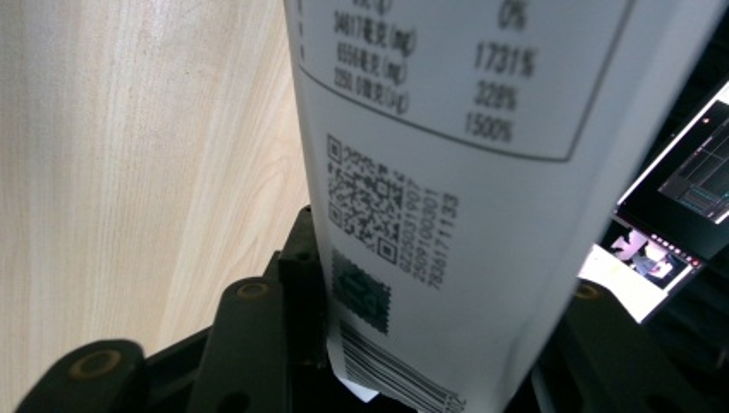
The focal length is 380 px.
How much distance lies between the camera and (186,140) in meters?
0.211

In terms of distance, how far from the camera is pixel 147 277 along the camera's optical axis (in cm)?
25.4

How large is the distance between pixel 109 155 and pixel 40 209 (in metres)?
0.039

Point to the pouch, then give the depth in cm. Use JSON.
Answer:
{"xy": [447, 172], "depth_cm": 5.1}

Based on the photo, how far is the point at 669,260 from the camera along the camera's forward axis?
69.43 inches

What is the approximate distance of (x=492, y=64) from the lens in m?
0.041

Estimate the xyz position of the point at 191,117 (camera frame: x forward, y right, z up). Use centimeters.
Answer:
(20.4, -9.4, 4.8)

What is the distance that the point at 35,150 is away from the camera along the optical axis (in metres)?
0.161

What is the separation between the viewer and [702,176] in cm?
157.6

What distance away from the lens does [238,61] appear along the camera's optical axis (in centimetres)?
20.3

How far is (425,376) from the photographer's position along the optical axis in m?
0.077

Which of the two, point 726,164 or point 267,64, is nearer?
point 267,64

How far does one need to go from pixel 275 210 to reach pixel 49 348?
16.9 cm

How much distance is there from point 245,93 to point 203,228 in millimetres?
102

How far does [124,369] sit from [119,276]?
0.215 metres

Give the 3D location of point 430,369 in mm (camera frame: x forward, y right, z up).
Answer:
(75, 13, -33)

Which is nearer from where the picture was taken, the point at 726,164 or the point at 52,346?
the point at 52,346

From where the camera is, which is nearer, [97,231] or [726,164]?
[97,231]
